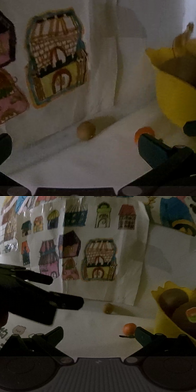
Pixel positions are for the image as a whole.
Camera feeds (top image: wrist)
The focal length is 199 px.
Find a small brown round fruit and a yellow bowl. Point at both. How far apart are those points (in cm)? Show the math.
Small brown round fruit: pixel (86, 130), depth: about 27.6 cm
Yellow bowl: pixel (185, 101), depth: about 22.7 cm
Difference across the image: about 13.4 cm
Depth difference = 27.6 - 22.7 = 4.9 cm
Total distance = sqrt(difference across the image^2 + depth difference^2) = sqrt(13.4^2 + 4.9^2) = 14.3 cm
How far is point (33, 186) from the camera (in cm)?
21.1
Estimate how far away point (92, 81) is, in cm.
26.6
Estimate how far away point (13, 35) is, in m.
0.184
